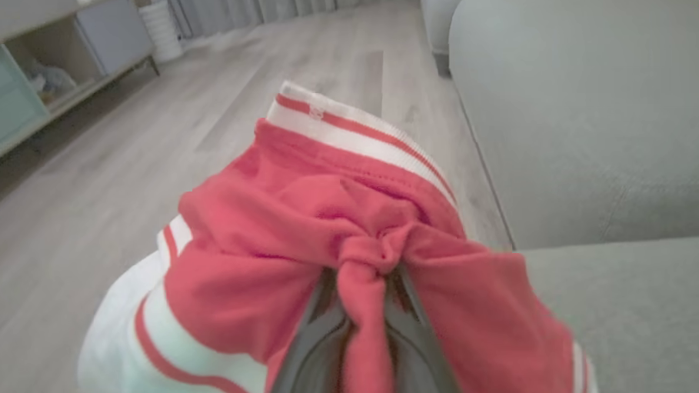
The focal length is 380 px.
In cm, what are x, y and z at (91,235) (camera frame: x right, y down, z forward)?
(-79.0, 12.1, 115.7)

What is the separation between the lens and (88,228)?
47.17 inches

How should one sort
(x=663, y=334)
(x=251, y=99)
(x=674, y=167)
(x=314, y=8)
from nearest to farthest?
1. (x=663, y=334)
2. (x=674, y=167)
3. (x=251, y=99)
4. (x=314, y=8)

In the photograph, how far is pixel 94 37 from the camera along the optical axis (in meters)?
2.061

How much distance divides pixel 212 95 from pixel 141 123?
37.3cm

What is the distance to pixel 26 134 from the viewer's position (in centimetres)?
162.4

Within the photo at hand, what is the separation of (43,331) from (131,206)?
0.490 metres

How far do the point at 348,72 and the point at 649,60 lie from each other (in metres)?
1.511

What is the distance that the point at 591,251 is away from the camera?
0.285 m

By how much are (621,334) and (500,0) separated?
3.316 feet

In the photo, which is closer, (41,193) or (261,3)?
(41,193)

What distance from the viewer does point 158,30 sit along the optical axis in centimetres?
274.9

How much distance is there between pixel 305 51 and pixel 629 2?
1.888m

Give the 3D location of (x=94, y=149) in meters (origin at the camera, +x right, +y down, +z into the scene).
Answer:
(-1.156, -0.211, 1.749)

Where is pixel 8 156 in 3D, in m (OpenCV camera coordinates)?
(-1.725, -0.204, 1.929)

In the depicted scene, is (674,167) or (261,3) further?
(261,3)

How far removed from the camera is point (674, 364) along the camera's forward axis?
0.184 meters

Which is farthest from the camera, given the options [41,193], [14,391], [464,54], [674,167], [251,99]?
[251,99]

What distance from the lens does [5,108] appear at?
1553 mm

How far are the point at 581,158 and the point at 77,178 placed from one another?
1749 mm

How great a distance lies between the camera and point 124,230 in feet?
3.764

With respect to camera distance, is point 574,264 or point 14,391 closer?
point 574,264

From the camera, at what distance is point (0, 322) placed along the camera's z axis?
0.913m
